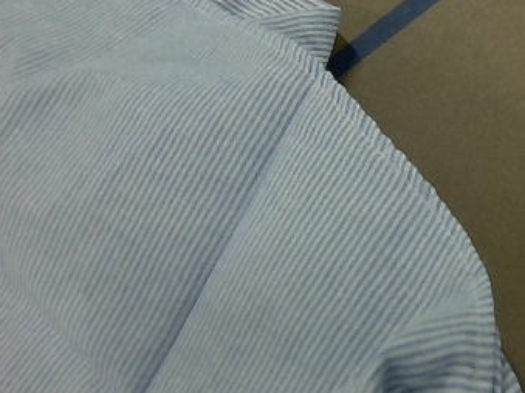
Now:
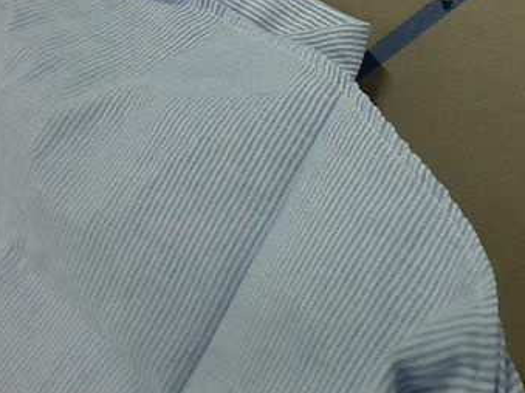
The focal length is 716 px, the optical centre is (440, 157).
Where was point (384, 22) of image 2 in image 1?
[376, 5]
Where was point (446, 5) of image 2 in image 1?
out of view
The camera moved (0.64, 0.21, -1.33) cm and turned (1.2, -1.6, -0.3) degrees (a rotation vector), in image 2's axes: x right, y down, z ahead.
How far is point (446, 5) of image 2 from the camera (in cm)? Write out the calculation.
Match in image 1: out of view, so can't triangulate
Depth ~ 29.0 cm
